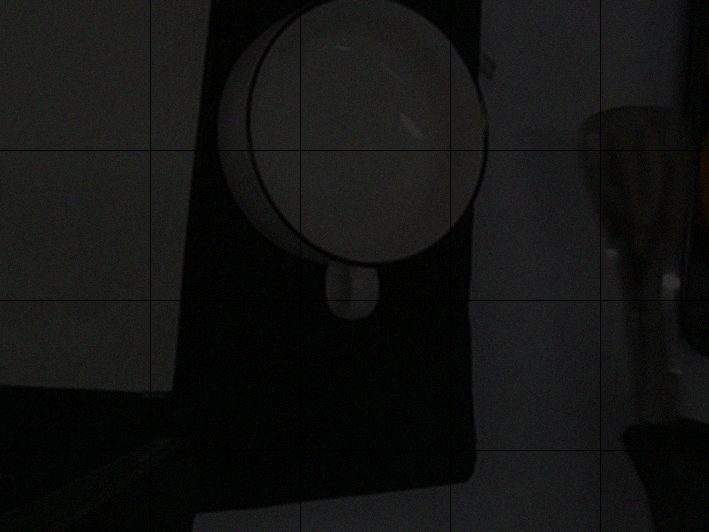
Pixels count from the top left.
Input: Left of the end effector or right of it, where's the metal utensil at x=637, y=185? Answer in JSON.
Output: {"result": "right"}
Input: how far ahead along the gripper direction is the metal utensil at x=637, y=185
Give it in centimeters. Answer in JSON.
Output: {"result_cm": 24.9}
